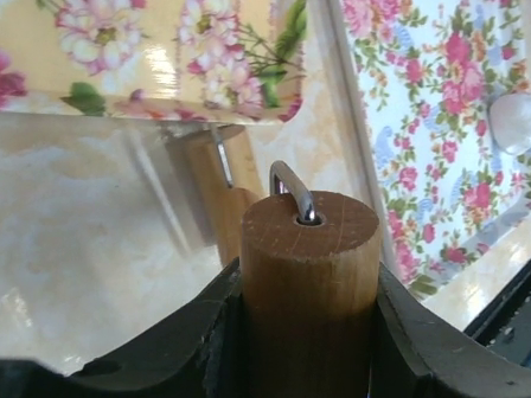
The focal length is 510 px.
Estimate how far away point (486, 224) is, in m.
0.448
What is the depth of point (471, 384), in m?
0.065
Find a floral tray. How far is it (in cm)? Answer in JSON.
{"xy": [90, 19], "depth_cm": 22.0}
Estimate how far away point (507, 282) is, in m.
0.491
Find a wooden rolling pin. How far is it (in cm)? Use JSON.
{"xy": [226, 199], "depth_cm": 25.4}
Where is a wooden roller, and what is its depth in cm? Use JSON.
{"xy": [311, 264], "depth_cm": 9.9}
